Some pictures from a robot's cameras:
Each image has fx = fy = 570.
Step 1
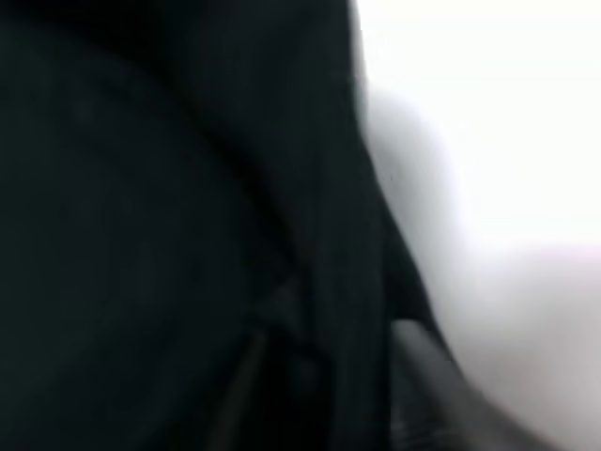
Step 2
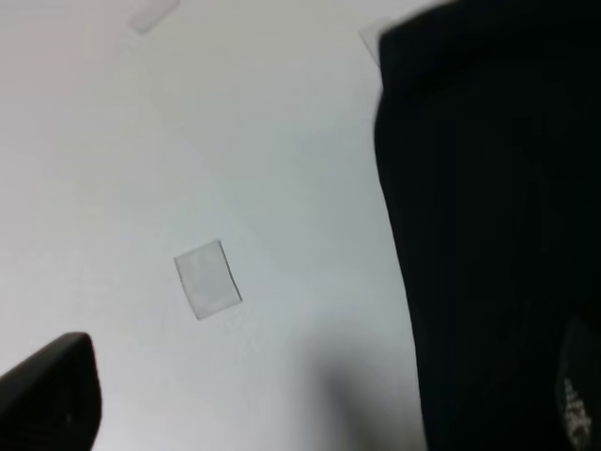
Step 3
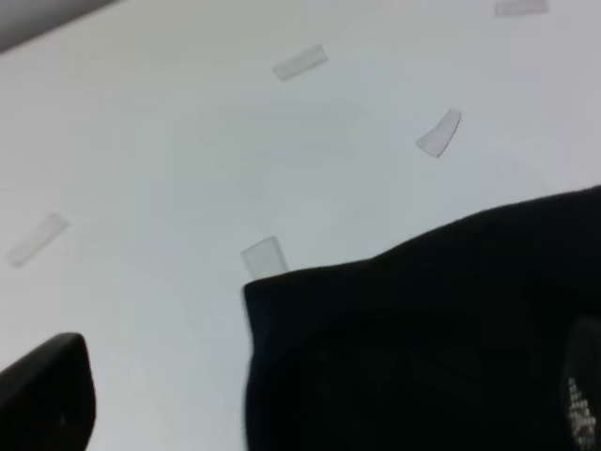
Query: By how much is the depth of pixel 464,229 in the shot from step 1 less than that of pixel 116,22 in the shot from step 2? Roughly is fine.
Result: 0.04 m
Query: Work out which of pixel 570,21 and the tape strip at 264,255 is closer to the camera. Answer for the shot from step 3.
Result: the tape strip at 264,255
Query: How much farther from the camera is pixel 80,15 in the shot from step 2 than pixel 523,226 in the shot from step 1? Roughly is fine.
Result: 0.04 m
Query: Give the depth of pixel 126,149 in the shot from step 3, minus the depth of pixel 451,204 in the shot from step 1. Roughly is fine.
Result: 0.07 m
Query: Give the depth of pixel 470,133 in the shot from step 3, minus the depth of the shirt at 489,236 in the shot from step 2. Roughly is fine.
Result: 0.05 m
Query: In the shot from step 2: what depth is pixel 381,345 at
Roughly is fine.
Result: roughly 0.22 m
